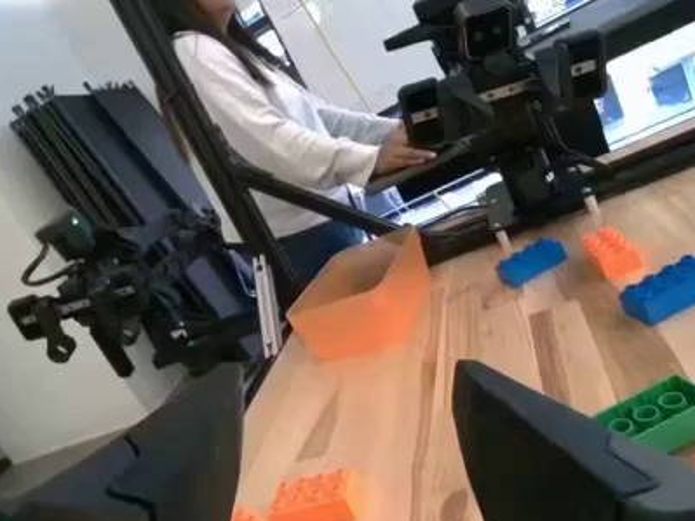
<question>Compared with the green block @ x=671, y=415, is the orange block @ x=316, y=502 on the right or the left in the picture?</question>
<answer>Left</answer>
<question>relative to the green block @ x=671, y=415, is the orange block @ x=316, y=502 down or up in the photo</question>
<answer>Down</answer>
